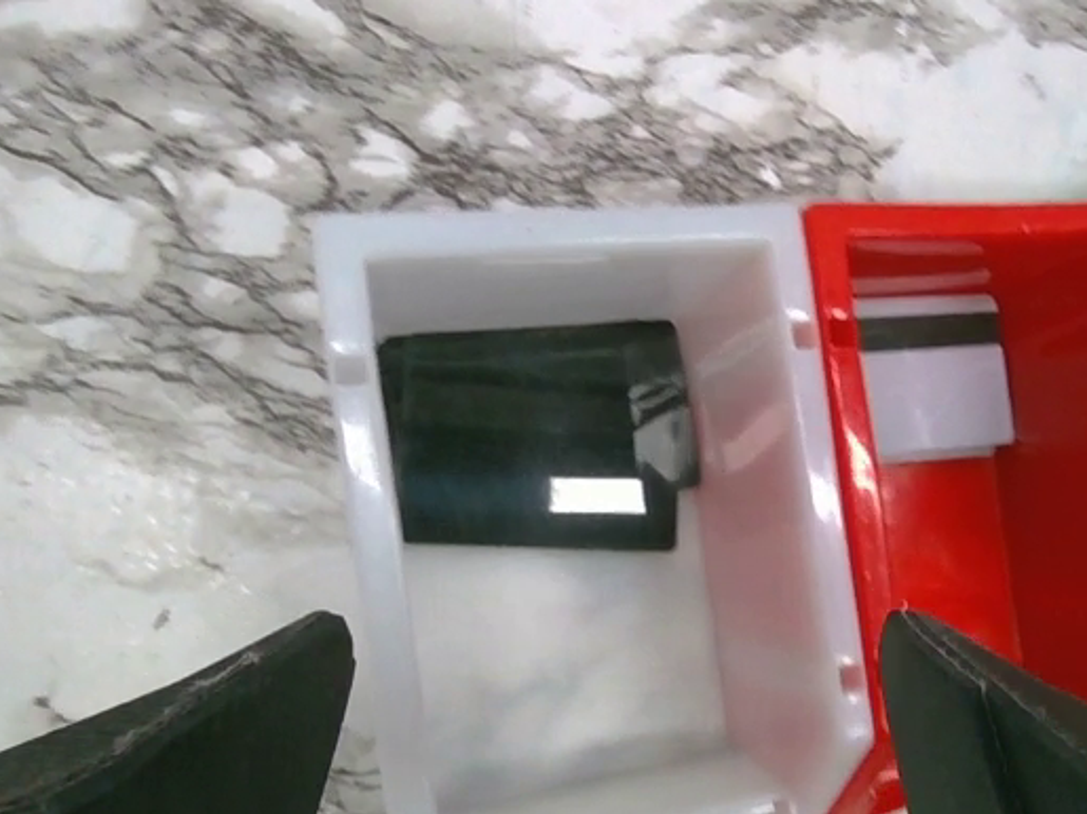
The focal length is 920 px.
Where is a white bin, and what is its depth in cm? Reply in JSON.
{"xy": [613, 694], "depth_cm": 29.4}
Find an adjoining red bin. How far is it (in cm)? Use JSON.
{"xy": [1031, 538], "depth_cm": 33.4}
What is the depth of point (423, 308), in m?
0.245
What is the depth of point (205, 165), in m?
0.264
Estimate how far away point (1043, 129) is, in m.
0.363
